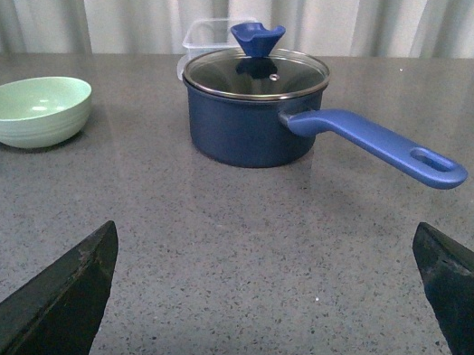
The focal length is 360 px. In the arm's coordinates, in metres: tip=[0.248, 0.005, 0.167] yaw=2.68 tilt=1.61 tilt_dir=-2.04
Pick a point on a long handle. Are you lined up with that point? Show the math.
Long handle: at (419, 162)
Spot straight below the gripper: below the picture
Error right in the picture ≈ 0.116 m
Error up in the picture ≈ 0.128 m
Picture right, in the arm's axes = (cos(yaw), sin(yaw)) = (cos(2.68), sin(2.68)) = (-0.895, 0.445)
Picture up, in the arm's axes = (-sin(yaw), cos(yaw)) = (-0.445, -0.895)
Move = error right * picture right + error up * picture up = 0.116 * (-0.895, 0.445) + 0.128 * (-0.445, -0.895) = (-0.161, -0.063) m
New position = tip + move = (0.248, 0.005) + (-0.161, -0.063) = (0.087, -0.058) m
Length of the move = sqrt((-0.161)^2 + (-0.063)^2) = 0.173 m
Lined up (within 0.02 m)? 0.173 >= 0.02, so no
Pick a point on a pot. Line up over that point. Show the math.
Pot: at (256, 114)
Spot straight below the gripper: below the picture
Error right in the picture ≈ 0.017 m
Error up in the picture ≈ 0.256 m
Picture right, in the arm's axes = (cos(yaw), sin(yaw)) = (cos(2.68), sin(2.68)) = (-0.895, 0.445)
Picture up, in the arm's axes = (-sin(yaw), cos(yaw)) = (-0.445, -0.895)
Move = error right * picture right + error up * picture up = 0.017 * (-0.895, 0.445) + 0.256 * (-0.445, -0.895) = (-0.129, -0.222) m
New position = tip + move = (0.248, 0.005) + (-0.129, -0.222) = (0.119, -0.217) m
Length of the move = sqrt((-0.129)^2 + (-0.222)^2) = 0.257 m
Lined up to begin with (within 0.02 m)? 0.257 >= 0.02, so no
